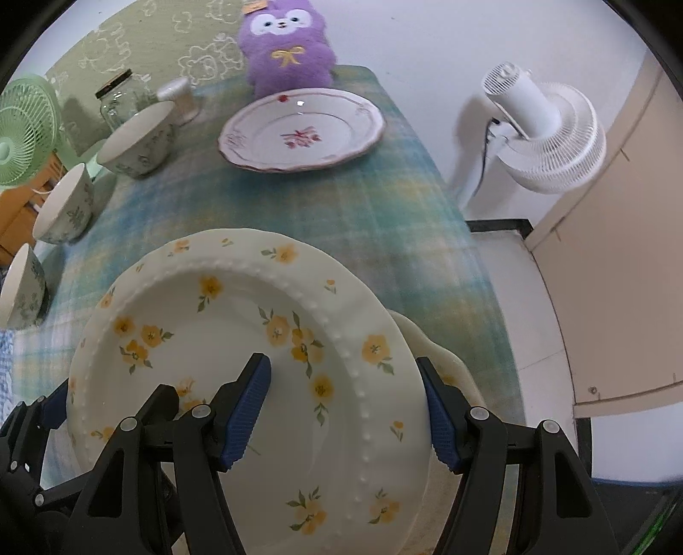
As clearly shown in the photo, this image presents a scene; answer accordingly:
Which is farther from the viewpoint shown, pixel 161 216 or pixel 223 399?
pixel 161 216

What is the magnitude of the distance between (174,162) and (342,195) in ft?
0.77

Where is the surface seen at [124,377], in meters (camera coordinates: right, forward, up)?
(-0.130, 0.113, -0.051)

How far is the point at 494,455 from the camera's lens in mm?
53

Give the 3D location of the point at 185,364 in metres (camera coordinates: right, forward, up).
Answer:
(-0.087, 0.125, -0.040)

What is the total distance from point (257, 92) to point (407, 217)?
0.30 meters

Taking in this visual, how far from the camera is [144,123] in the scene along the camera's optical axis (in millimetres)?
233

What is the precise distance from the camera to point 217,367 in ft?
0.41

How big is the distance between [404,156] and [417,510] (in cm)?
29.0

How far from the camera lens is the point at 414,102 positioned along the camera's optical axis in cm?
47.0

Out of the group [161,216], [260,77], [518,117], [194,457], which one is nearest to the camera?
[194,457]

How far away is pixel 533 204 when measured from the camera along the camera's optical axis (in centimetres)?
87.9

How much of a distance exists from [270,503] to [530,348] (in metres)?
1.13

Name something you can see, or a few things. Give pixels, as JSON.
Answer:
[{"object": "white floor fan", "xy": [542, 128]}]

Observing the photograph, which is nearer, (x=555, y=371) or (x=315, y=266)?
(x=315, y=266)

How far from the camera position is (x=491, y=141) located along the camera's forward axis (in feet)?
1.34

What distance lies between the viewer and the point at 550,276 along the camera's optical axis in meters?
0.92

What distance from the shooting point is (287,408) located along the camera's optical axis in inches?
4.53
